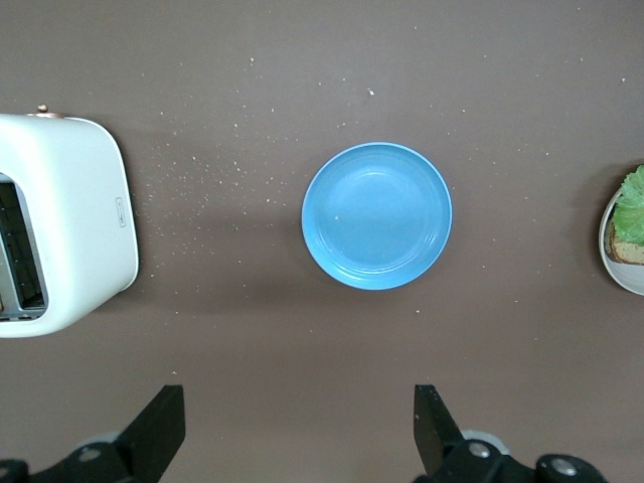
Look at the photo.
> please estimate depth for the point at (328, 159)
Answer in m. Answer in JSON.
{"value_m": 0.518}
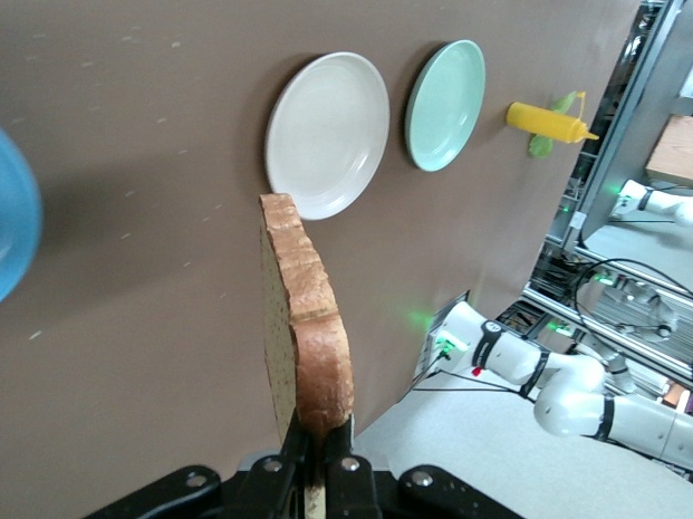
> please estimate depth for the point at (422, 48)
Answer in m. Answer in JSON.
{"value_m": 0.609}
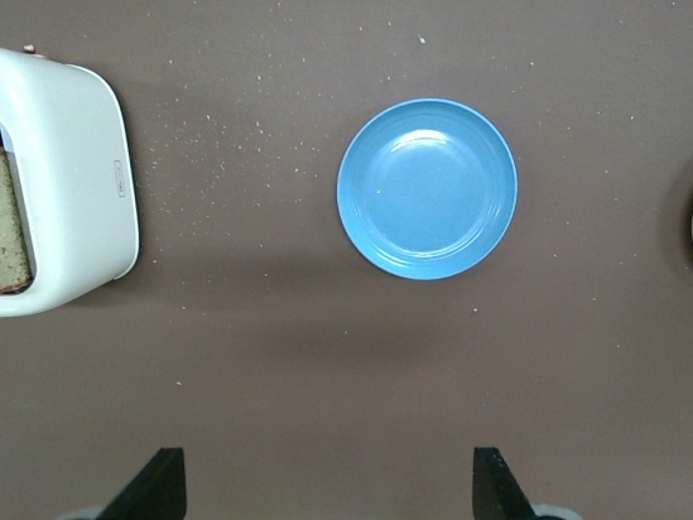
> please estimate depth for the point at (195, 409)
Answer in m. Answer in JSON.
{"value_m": 0.625}
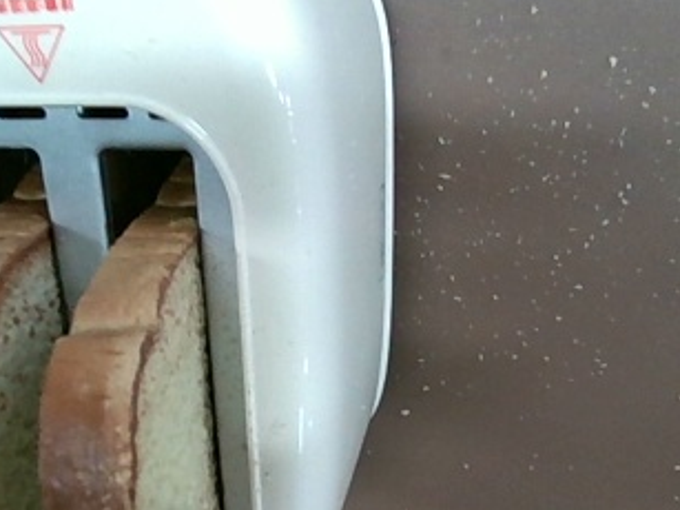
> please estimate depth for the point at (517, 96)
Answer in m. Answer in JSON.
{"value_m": 0.359}
